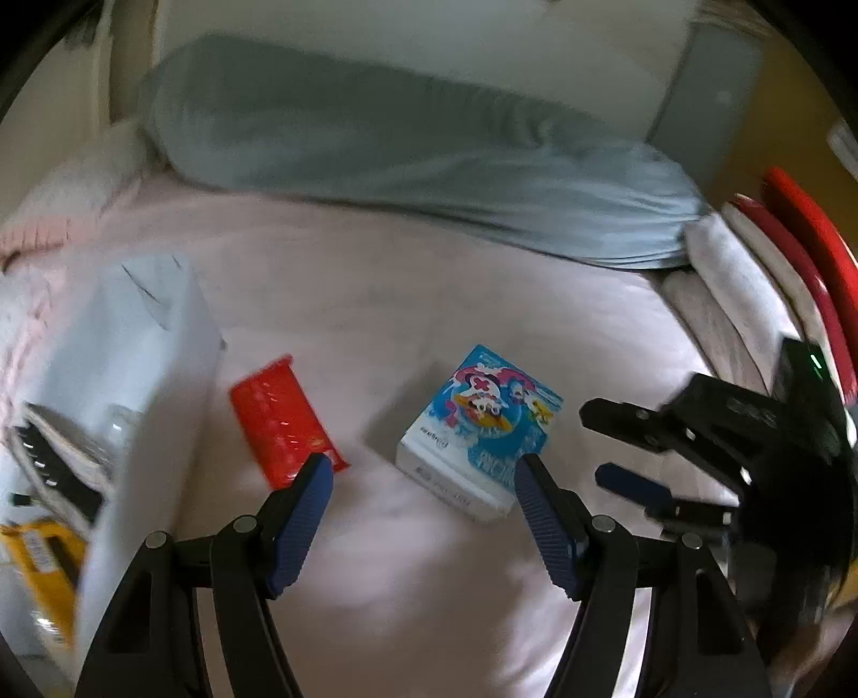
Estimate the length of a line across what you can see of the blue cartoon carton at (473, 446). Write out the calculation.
Physical span ≈ 10.9 cm
Endpoints: (440, 498), (523, 372)
Apparent span = √((523 - 440)² + (498 - 372)²) = 151 px
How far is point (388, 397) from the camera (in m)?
0.275
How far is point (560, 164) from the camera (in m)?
0.407
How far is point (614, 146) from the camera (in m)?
0.428
